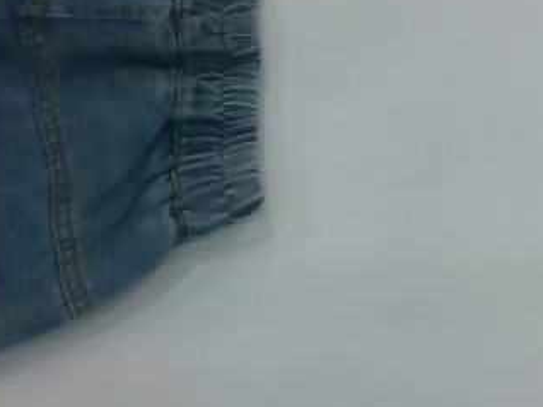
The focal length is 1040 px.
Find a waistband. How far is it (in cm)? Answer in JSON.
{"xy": [217, 182], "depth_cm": 48.8}
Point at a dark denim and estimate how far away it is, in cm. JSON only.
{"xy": [23, 57], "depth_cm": 52.4}
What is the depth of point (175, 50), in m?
0.525
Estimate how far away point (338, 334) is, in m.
0.449
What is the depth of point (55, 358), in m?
0.445
